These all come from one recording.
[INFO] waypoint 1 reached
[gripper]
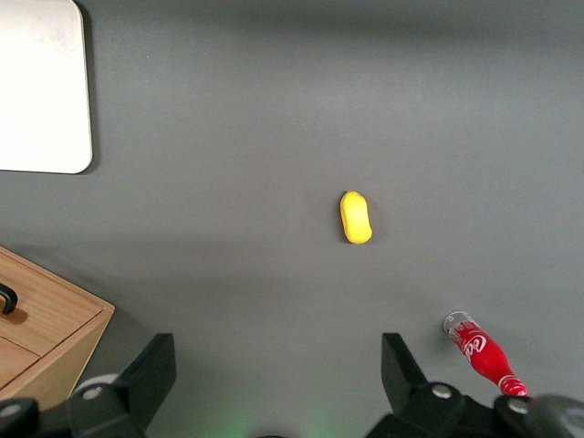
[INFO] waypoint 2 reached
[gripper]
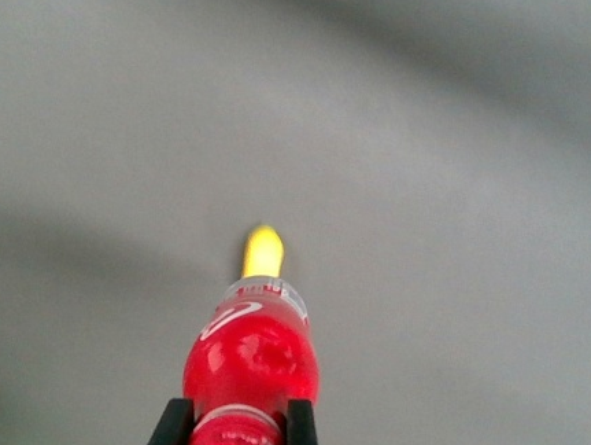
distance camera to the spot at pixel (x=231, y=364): 16 cm.
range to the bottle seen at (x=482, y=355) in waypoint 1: 52 cm.
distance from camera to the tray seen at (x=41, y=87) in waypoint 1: 55 cm.
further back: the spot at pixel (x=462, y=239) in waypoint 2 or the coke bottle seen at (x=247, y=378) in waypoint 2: The spot at pixel (x=462, y=239) in waypoint 2.
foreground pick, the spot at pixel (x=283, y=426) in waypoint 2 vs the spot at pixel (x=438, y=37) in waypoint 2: The spot at pixel (x=283, y=426) in waypoint 2.
